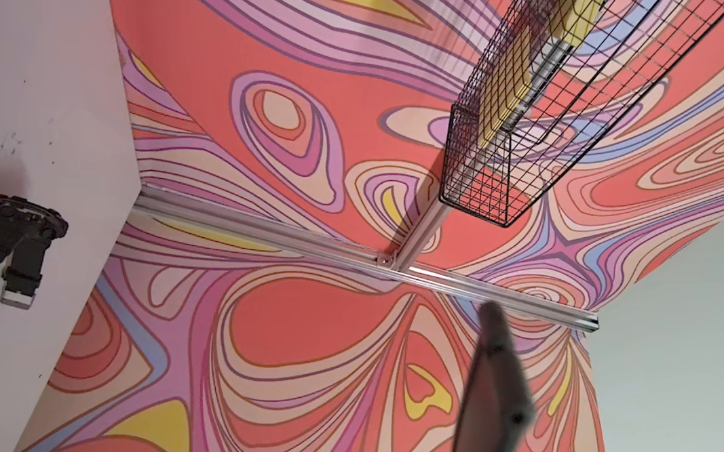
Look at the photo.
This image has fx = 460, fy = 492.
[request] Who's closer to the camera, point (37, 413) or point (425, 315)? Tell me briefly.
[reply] Point (37, 413), it seems.
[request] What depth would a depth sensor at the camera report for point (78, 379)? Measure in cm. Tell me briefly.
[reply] 70.3 centimetres, roughly.
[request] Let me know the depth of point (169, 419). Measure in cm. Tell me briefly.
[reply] About 70.0 centimetres.
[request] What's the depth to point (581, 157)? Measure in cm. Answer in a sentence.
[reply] It's about 65.3 centimetres away.
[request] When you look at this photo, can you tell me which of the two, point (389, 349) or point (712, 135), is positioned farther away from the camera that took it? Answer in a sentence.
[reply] It would be point (389, 349).
